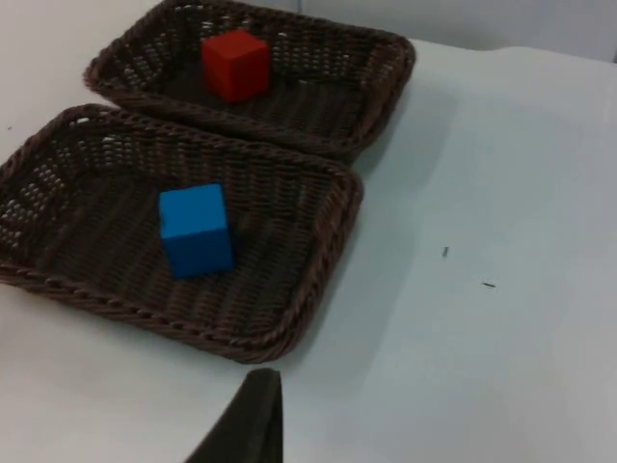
The real width of the red cube at 233,65 is roughly 7.1 centimetres.
When the blue cube at 195,231 and the red cube at 233,65 are compared by distance to the camera, the closer is the blue cube.
The actual distance between the blue cube at 195,231 and the red cube at 233,65 is close to 21.8 centimetres.
